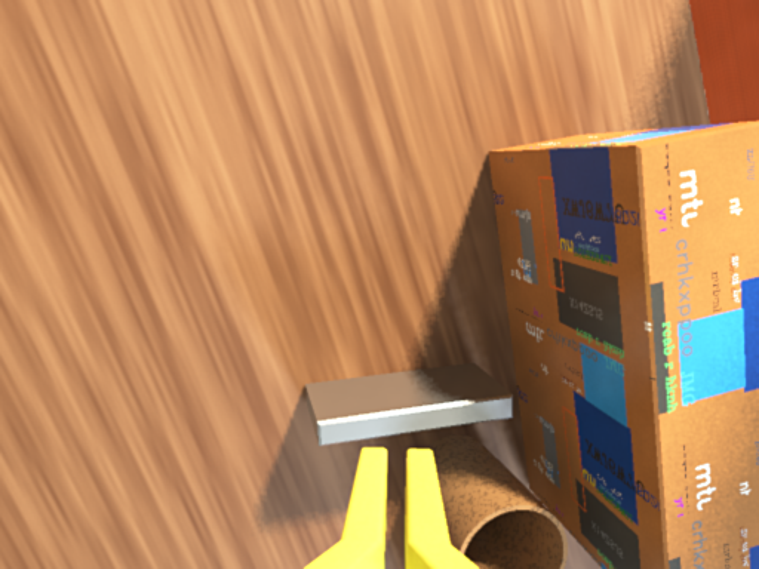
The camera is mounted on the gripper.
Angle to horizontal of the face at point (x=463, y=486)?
88 deg
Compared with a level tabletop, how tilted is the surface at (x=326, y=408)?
90 deg
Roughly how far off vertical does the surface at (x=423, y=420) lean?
90 deg
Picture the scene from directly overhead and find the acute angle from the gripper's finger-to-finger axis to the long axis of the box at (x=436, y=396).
4 deg
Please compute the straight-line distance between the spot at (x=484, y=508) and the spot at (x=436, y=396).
1.5 inches
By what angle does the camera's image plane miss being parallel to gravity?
73 deg
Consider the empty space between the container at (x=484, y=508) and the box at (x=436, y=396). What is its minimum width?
0.8 inches
